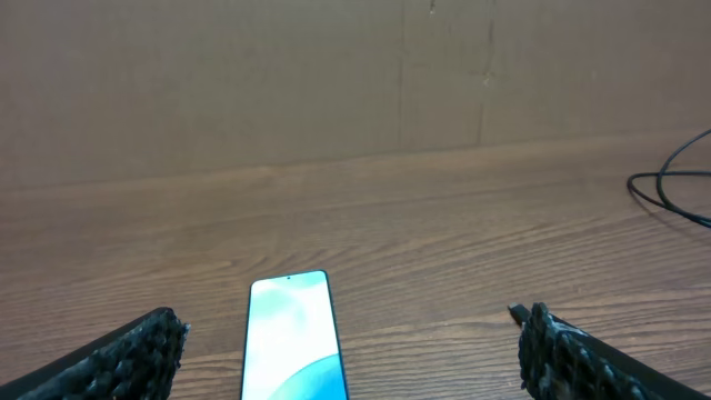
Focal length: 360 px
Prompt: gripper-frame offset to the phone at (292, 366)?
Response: 4.7 cm to the left, 15.8 cm down, 11.7 cm forward.

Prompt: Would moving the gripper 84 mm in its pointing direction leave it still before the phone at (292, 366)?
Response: Yes.

